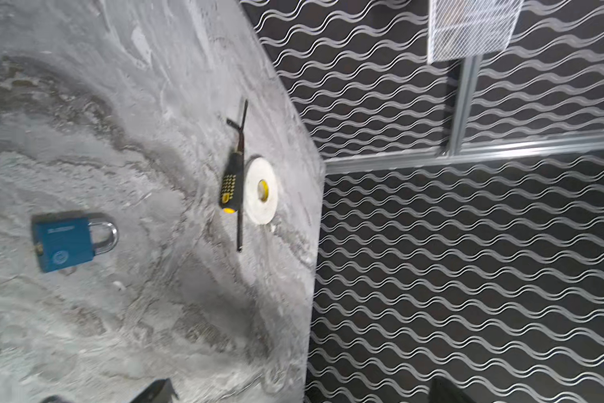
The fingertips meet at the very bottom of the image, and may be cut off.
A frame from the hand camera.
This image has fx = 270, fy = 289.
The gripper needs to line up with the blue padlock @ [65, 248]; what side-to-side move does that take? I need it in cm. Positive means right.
-19.2
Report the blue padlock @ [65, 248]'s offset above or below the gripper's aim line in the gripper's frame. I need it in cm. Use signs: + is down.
2.7
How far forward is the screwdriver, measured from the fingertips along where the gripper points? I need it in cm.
33.7
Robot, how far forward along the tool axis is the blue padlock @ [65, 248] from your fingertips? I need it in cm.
13.3
